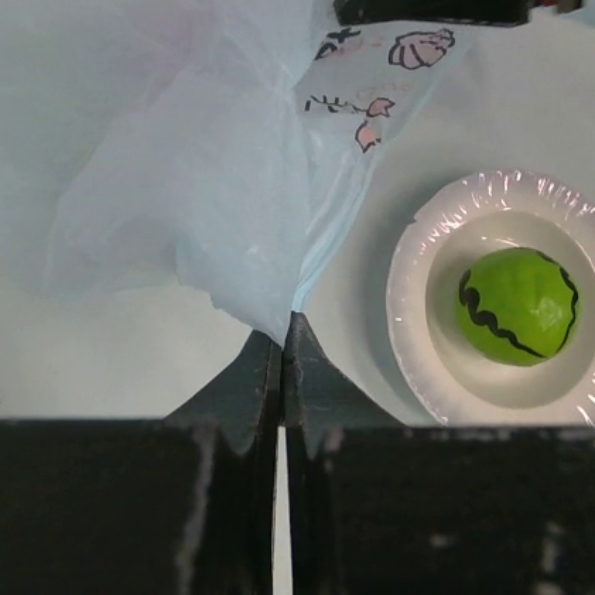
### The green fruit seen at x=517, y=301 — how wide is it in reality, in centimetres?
Around 7.7 centimetres.

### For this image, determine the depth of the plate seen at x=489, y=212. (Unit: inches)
Around 16.5 inches.

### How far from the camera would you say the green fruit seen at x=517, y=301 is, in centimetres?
Around 35.2 centimetres.

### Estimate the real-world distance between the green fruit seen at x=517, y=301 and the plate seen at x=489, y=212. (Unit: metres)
Around 0.091 metres.

